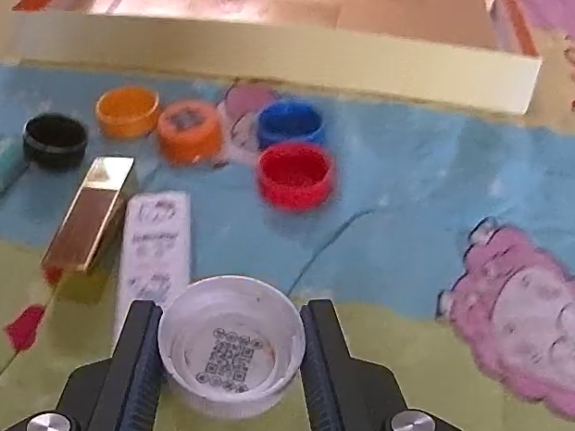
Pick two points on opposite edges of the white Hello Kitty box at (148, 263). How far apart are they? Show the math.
True size ≈ 2.5 cm
Opposite edges: (120, 261), (190, 268)
Apparent size = √((190 - 120)² + (268 - 261)²) = 70 px
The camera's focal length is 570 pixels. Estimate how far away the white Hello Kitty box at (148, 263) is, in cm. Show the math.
Depth = focal length × true size / apparent size = 570 × 2.5 / 70 = 20.4 cm
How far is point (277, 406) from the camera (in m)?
0.163
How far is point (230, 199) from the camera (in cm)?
23.3
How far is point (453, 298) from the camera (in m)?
0.190
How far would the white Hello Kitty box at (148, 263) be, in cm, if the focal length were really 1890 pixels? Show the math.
Depth = focal length × true size / apparent size = 1890 × 2.5 / 70 = 67.5 cm
